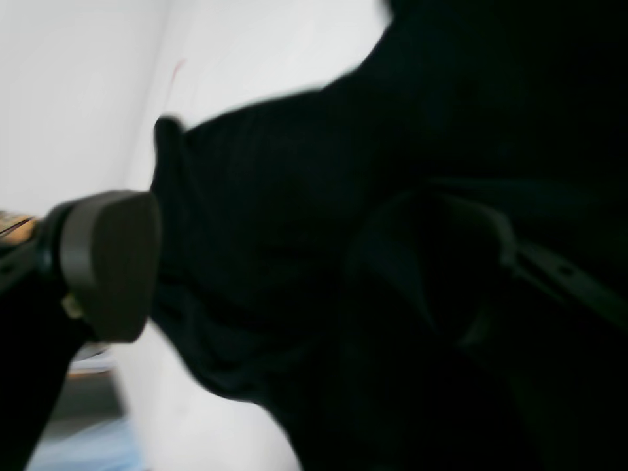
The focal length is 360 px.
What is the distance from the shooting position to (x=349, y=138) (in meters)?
0.255

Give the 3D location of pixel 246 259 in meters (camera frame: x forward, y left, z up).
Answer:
(0.315, 0.061, -0.021)

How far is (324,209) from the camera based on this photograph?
0.857ft

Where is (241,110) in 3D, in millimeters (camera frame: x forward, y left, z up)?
(375, 78, 133)

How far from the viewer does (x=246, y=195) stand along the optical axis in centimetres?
33.6

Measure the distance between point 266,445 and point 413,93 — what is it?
0.858 feet

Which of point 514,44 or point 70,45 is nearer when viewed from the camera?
point 514,44

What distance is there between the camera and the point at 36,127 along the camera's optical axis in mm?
655

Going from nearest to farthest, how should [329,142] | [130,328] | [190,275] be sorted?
[130,328] → [329,142] → [190,275]

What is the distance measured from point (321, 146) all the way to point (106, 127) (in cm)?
63.6

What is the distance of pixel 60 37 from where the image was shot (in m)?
0.623

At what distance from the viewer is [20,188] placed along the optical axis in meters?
0.678

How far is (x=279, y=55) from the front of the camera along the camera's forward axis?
1.121 ft

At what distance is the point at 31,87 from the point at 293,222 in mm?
678

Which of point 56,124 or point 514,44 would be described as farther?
point 56,124

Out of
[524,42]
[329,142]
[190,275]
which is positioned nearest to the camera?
[524,42]

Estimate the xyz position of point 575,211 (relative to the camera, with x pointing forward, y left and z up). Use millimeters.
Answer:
(119, -82, 7)

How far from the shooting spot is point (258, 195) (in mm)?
323

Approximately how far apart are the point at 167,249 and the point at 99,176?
432 millimetres

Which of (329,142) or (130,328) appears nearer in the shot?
(130,328)

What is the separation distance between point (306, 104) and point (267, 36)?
5.19 inches

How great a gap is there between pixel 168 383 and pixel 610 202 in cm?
42.0

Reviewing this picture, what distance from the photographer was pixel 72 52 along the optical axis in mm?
640
